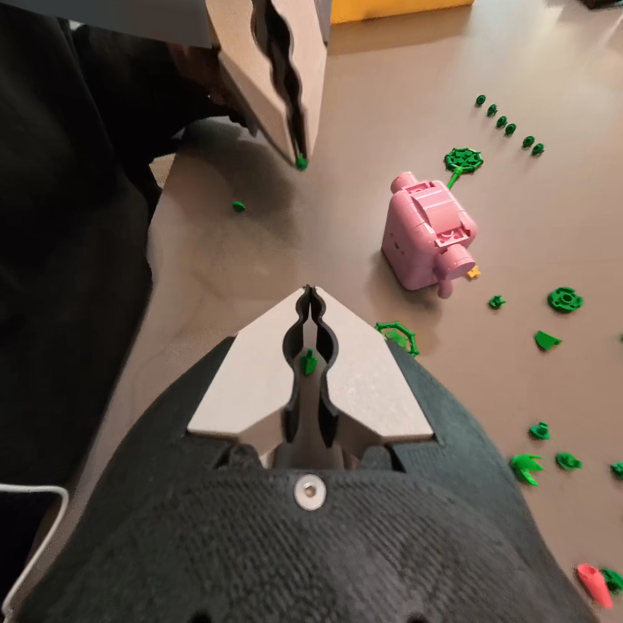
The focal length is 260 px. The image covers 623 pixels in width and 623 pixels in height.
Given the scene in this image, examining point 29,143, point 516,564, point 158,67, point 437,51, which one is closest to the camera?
point 516,564

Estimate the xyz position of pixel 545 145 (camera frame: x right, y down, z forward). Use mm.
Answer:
(198, -140, 221)

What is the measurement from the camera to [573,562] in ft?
0.38

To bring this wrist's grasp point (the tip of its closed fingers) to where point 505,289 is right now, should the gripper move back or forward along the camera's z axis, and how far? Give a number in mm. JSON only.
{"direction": "forward", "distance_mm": 20}

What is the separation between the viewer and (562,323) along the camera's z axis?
15.9 centimetres

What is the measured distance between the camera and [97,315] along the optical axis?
0.18 m

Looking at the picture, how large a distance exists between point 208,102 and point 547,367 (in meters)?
0.36

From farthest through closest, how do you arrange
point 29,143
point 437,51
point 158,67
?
point 437,51
point 158,67
point 29,143

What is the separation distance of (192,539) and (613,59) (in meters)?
0.47

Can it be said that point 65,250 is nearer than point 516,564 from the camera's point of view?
No

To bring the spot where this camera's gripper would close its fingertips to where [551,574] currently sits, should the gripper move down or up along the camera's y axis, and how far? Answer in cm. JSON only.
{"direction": "down", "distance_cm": 5.8}

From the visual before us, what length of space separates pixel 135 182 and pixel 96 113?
3.00 inches

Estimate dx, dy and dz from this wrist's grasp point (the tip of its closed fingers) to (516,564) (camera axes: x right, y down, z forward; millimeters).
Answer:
(32, 55, -111)

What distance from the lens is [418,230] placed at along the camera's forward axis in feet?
0.47

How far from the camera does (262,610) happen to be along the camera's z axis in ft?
0.12

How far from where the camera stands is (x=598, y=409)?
0.14 m

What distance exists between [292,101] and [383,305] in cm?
13.6

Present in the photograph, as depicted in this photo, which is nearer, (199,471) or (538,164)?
(199,471)

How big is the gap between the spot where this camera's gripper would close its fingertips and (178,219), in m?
0.16

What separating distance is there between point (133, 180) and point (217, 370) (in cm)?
31.9

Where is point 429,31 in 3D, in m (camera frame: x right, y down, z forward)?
(0.145, -0.342, 0.320)

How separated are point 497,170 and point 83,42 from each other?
1.232 ft

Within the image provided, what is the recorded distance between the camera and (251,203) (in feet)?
0.78

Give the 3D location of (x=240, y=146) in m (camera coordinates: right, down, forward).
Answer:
(-0.074, -0.173, 0.274)

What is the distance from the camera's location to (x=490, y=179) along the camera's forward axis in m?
0.21

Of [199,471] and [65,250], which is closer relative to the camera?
[199,471]

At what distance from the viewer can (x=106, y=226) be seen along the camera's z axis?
0.20 m
